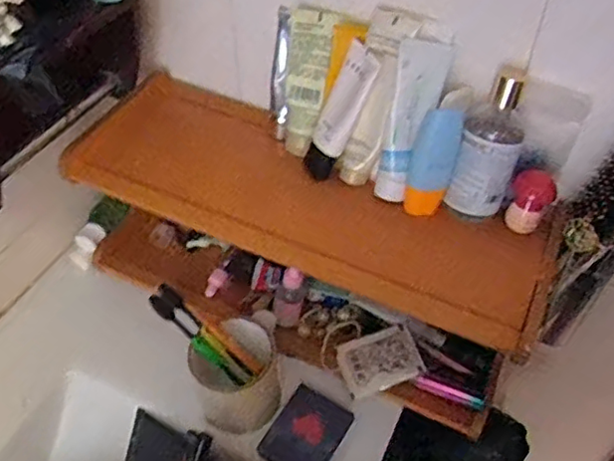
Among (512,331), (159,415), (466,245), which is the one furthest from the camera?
(159,415)

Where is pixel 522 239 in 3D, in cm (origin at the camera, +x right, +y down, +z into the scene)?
(19.8, 0.8, 55.6)

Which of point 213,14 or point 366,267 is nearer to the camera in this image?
point 366,267

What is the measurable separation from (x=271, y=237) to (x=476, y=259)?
18.9 cm

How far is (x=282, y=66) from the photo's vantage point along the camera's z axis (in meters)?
0.613

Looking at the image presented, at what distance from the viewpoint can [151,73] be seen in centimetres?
71.1

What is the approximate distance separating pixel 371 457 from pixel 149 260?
343 millimetres

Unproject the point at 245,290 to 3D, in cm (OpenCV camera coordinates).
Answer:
(-7.1, 6.9, 69.7)

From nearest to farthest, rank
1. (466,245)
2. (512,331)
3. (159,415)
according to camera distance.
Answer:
1. (512,331)
2. (466,245)
3. (159,415)

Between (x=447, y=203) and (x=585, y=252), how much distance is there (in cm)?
12.7

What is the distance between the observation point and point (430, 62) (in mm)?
542

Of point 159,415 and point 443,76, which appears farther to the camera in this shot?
point 159,415

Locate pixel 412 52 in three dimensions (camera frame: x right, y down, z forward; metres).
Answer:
(0.093, -0.156, 0.533)

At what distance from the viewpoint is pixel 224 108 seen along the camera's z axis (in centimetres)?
69.9

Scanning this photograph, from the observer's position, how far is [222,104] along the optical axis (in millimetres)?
701

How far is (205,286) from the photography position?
711mm

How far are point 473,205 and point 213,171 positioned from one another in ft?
0.860

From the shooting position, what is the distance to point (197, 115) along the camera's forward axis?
2.252 feet

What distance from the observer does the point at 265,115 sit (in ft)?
2.245

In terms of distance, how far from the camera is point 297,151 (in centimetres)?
64.1

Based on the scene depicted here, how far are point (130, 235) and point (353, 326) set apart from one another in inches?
11.56

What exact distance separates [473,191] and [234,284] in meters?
0.295

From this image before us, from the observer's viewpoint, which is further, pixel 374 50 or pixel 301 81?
pixel 301 81
